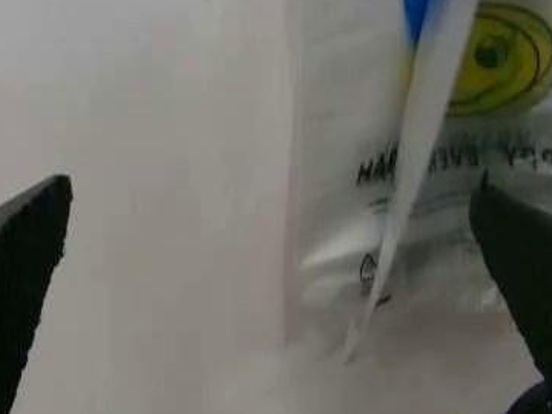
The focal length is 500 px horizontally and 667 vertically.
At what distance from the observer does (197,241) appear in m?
0.431

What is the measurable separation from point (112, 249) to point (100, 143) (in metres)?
0.071

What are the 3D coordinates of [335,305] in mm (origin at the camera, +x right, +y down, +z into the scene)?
(47, 60, 415)

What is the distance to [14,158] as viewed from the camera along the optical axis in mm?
371

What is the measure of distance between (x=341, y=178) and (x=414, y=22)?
0.101 m

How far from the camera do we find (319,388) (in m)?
0.511

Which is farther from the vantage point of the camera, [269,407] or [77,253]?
[269,407]

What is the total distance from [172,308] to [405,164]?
220mm

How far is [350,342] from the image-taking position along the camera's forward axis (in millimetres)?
431

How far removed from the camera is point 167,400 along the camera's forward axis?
0.474 metres

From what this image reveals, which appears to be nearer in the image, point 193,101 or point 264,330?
point 193,101

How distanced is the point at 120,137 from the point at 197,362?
17.9cm

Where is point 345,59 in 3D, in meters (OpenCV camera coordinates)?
(0.047, -0.077, 0.351)

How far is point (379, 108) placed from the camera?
0.386 m

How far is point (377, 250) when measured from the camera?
41.9cm

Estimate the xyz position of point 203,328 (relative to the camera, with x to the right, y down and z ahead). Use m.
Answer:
(-0.068, 0.084, 0.458)

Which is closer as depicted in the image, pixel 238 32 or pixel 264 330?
pixel 238 32

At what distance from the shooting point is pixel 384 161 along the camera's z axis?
0.406 m

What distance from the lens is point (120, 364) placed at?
1.474ft

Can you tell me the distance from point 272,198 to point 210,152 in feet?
0.208

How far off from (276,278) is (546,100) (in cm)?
24.3
